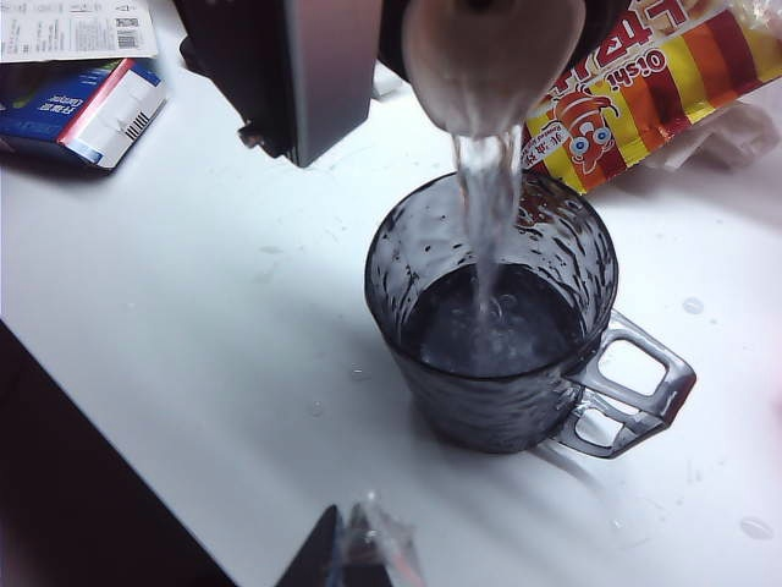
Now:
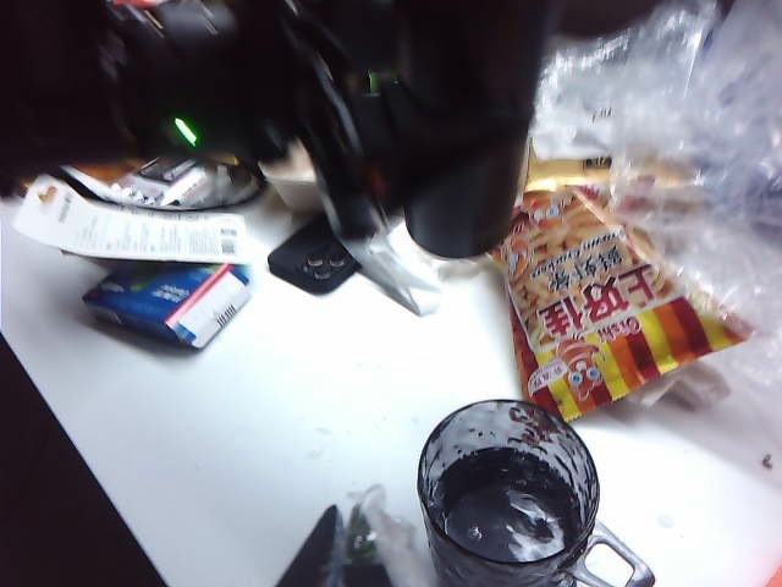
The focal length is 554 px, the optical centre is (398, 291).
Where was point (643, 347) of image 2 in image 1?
[669, 91]
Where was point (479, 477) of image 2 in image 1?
[459, 280]
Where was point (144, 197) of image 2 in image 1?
out of view
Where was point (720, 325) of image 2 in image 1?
[775, 45]
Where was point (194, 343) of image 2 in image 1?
[101, 163]
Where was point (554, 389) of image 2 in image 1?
[551, 164]
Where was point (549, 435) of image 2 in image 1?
[545, 212]
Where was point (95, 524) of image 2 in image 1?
[20, 382]
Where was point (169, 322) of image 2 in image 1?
[63, 140]
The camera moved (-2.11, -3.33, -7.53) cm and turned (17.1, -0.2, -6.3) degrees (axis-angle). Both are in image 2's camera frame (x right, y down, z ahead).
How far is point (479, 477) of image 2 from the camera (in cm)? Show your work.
Match in image 1: (459, 280)
Lens distortion: small
Corrected for the turn = (459, 280) rotated by (-17.1, 0.2, 6.3) degrees = (455, 456)
Shift in x = 455 - 479 = -24 px
Pixels from centre = 455 - 398 = 57 px
Depth = (focal length × move right - pixels from centre × move ahead) / shift = (554 × (-2.11) - 57 × (-7.53)) / (-24) = (-1168.94 - (-429.21)) / (-24) = -739.73 / (-24) = 30.8 cm
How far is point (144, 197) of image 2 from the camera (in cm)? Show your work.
Match in image 1: out of view, so can't triangulate
Depth ≈ 55.2 cm
